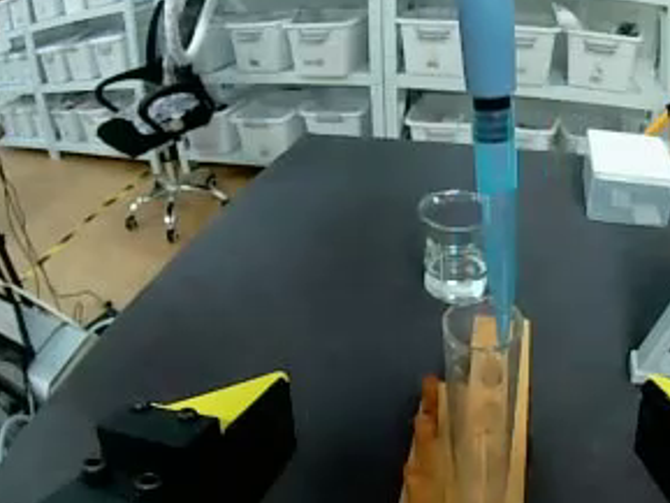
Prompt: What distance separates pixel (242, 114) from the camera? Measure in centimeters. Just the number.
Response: 224.7

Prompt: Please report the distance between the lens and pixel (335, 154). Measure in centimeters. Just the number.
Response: 71.9

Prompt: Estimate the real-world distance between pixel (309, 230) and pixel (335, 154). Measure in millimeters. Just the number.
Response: 206

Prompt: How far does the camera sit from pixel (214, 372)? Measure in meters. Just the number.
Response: 0.395

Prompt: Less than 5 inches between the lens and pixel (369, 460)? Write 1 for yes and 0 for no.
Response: 0

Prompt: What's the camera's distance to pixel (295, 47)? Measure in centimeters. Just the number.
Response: 187.9

